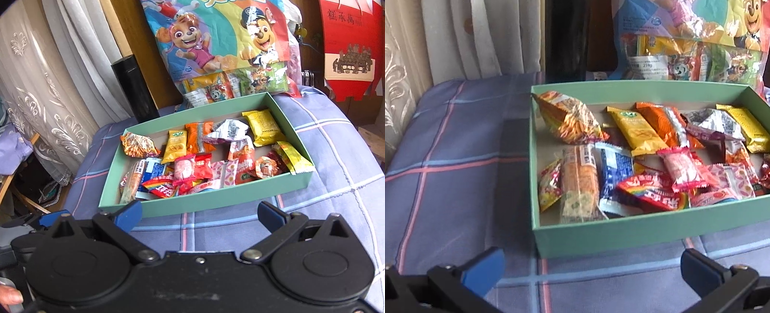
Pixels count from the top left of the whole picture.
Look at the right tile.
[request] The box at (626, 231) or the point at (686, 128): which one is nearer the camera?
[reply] The box at (626, 231)
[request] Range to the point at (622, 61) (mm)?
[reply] 477 mm
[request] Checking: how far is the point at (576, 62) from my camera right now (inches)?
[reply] 15.8 in
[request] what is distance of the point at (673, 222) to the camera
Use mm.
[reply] 238 mm
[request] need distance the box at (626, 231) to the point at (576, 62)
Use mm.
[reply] 269 mm
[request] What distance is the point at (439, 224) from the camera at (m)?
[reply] 0.281 m
